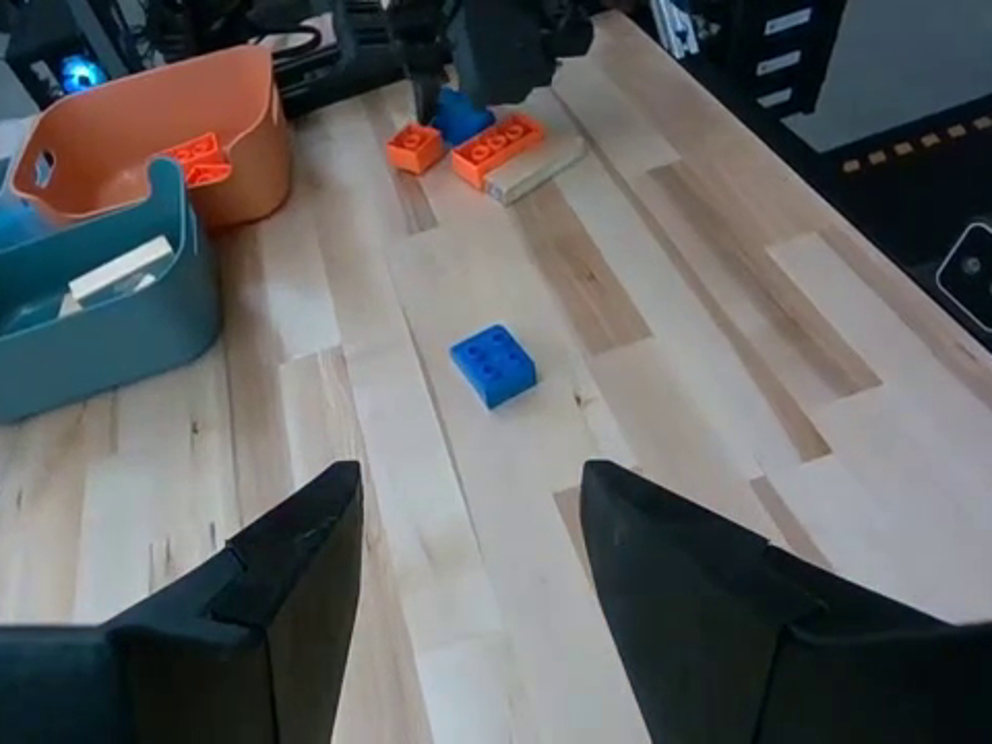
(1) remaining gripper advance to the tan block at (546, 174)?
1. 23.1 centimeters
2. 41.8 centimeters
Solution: 2.
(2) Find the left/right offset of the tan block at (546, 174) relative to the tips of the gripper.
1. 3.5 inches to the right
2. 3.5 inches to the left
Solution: 1.
